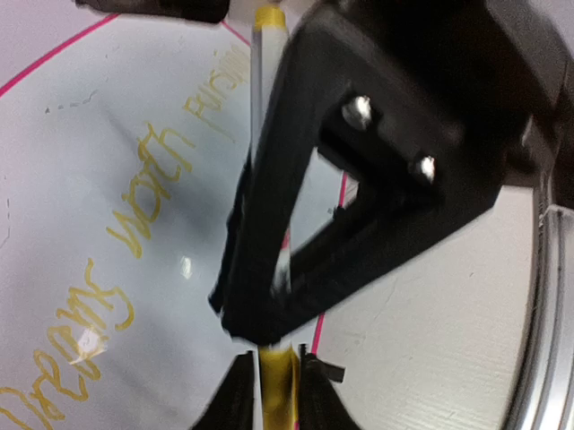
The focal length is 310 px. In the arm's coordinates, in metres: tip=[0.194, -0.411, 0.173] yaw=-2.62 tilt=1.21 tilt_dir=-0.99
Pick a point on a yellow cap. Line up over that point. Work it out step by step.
Yellow cap: pixel (270, 15)
Where the gripper would land: (280, 363)
Offset right in the image ≈ 0.013 m (as if seen from straight overhead; perspective puts the point's pixel left of the landing spot)
Offset up in the image ≈ 0.055 m
Image right, in the arm's axes = (cos(yaw), sin(yaw)) = (cos(-2.62), sin(-2.62)) = (-0.867, -0.498)
Image up, in the arm's axes = (-sin(yaw), cos(yaw)) = (0.498, -0.867)
Move = offset right × image right + offset up × image up = 0.013 × (-0.867, -0.498) + 0.055 × (0.498, -0.867) = (0.016, -0.054) m
New position = tip + move = (0.194, -0.411) + (0.016, -0.054) = (0.210, -0.465) m
Length of the move = √(0.016² + (-0.054)²) = 0.056 m
Lined up already (within 0.02 m)? 0.056 ≥ 0.02, so no
